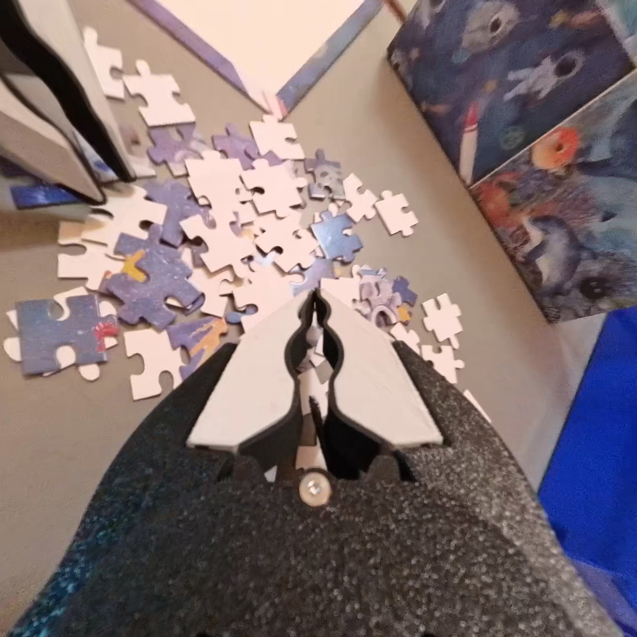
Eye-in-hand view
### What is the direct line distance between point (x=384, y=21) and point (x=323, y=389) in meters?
~0.356 m

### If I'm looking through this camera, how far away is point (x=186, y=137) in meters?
~0.159 m

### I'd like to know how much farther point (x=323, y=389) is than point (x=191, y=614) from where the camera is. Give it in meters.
~0.118 m

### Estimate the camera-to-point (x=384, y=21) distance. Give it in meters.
~0.262 m

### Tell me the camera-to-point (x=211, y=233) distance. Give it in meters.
~0.150 m

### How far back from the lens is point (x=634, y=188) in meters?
~0.186 m

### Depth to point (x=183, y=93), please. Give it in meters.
~0.164 m

